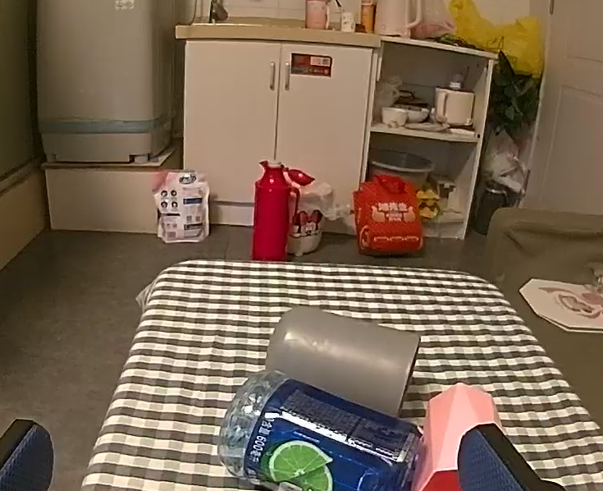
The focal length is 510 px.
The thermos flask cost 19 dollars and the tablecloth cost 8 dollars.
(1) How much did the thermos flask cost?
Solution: 19 dollars
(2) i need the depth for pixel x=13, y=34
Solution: 1.51 meters
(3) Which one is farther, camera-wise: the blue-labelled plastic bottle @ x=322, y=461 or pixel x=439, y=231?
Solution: Pixel x=439, y=231
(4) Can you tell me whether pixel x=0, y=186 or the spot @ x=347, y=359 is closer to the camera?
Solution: The spot @ x=347, y=359
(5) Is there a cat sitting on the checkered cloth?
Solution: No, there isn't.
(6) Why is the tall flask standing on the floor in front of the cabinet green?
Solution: The tall flask on the floor is actually red, not green.
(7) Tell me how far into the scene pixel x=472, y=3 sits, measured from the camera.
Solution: 2.02 meters
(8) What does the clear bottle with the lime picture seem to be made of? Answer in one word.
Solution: Plastic
